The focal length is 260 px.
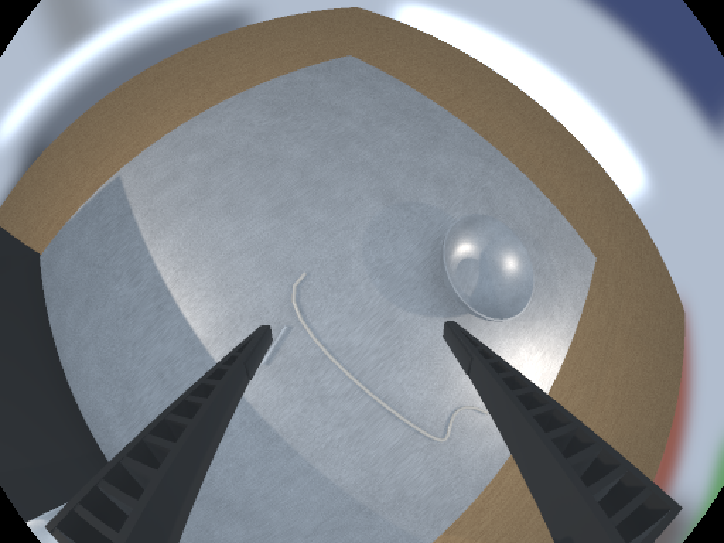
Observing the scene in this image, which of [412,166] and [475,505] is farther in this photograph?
[475,505]

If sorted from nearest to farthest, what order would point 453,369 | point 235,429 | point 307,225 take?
point 235,429
point 453,369
point 307,225

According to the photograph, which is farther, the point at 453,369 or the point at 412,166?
the point at 412,166

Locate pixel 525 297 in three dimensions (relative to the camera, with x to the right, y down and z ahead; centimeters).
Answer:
(27.8, 4.4, 38.4)

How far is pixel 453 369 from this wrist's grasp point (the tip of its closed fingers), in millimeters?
322

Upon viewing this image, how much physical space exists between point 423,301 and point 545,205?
1.542 feet

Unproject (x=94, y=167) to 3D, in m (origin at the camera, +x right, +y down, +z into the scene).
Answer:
(-2.464, -0.956, 1.350)

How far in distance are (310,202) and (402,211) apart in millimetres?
168

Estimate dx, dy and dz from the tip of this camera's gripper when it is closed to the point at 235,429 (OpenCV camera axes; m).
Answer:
(-0.181, 0.198, 0.176)

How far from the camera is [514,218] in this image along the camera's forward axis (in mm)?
518

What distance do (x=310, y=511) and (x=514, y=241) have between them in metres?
0.564

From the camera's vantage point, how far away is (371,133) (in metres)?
0.537

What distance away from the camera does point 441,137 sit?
574 mm

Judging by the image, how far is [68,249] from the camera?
1.063ft

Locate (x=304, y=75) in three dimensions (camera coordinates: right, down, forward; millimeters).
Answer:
(-168, -574, 604)

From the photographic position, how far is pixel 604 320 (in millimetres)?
1583

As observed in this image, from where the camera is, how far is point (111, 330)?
304 mm

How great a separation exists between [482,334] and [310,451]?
1.098 feet

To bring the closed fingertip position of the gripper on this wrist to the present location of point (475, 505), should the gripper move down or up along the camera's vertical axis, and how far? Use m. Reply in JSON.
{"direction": "down", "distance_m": 1.338}

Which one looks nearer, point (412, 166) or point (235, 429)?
point (235, 429)

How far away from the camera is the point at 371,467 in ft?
1.016

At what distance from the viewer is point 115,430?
243 mm

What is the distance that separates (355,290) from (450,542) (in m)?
1.721

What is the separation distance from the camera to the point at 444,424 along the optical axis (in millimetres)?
347

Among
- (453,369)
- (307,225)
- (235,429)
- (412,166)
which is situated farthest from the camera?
(412,166)

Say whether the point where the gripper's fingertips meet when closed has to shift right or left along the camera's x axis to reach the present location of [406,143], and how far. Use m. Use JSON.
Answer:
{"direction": "right", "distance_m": 0.104}

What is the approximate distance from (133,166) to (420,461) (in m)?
0.845
